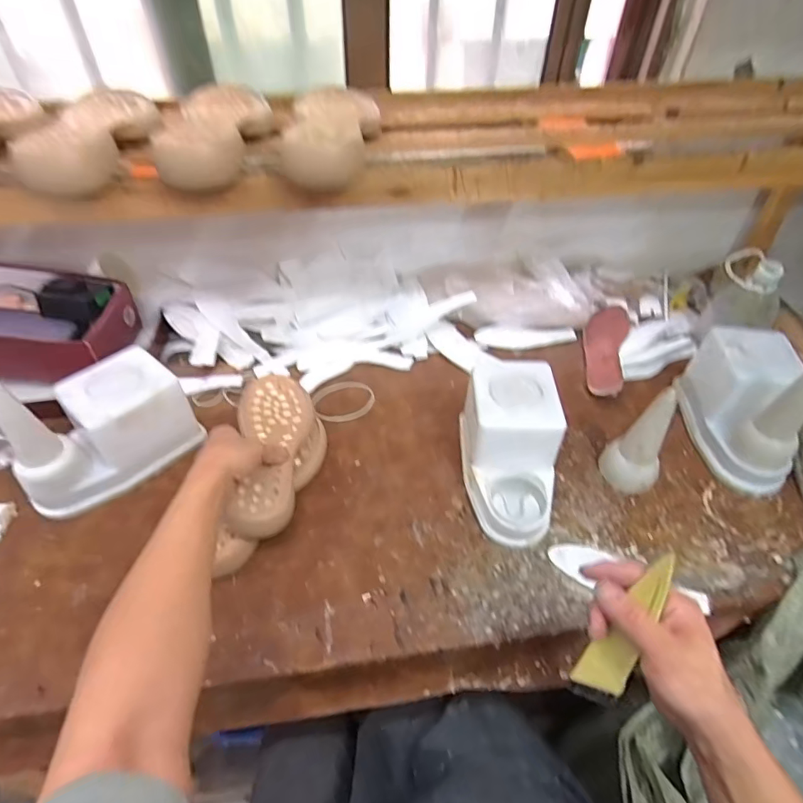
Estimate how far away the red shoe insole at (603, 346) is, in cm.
79.5
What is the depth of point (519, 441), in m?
0.546
